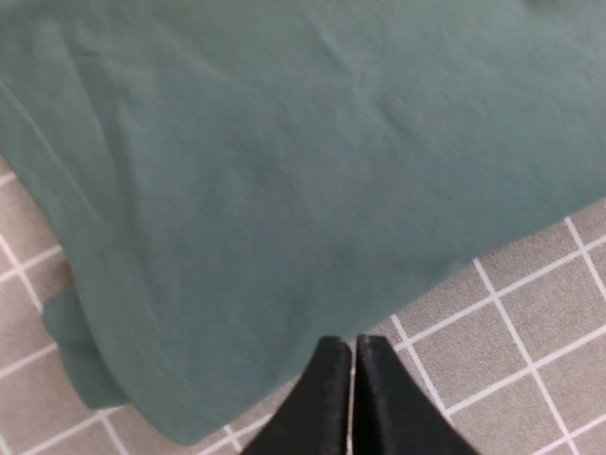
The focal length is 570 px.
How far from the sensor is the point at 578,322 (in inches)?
10.56

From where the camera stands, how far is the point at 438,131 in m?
0.265

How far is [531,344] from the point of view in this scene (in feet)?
0.882

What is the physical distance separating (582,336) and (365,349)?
20.6 cm

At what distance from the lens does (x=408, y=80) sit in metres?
0.265

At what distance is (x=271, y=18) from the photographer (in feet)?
0.876

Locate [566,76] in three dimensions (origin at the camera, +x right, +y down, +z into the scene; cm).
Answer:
(12.0, -6.9, 25.4)

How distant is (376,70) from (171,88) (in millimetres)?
95

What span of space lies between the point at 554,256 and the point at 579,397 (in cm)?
7.0

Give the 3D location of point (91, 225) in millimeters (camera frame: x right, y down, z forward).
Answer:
(-97, -1, 272)

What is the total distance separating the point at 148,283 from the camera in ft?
0.894

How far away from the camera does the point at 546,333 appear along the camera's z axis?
0.269 meters

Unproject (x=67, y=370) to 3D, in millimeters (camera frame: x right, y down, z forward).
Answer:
(-110, 67, 275)

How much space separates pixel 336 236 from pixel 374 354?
0.167m

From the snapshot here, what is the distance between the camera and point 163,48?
0.882 ft

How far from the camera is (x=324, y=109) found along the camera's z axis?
268 mm

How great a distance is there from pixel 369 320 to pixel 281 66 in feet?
0.415

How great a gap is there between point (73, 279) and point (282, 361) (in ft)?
0.342
